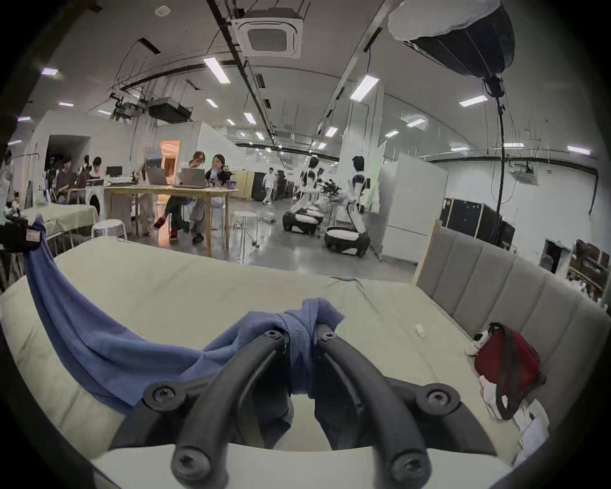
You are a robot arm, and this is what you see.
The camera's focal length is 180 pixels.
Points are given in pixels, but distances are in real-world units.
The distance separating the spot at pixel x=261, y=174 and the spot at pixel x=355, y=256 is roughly 6.22 m.
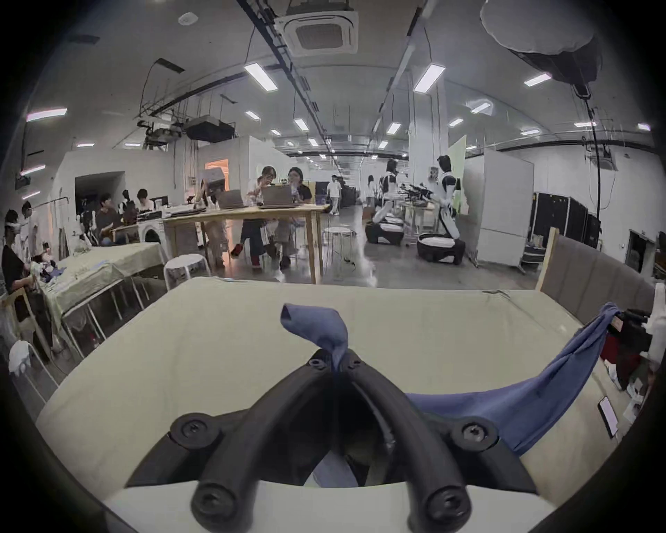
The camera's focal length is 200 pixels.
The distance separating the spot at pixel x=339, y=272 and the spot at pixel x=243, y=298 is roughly 1.58 m.
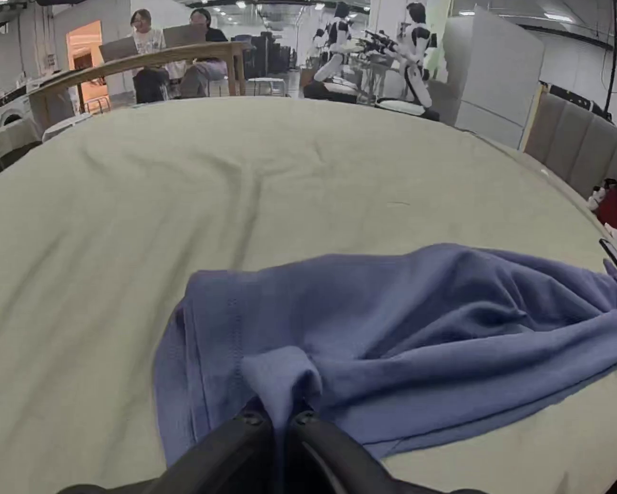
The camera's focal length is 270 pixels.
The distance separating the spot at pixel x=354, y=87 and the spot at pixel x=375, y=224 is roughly 3.91 m.
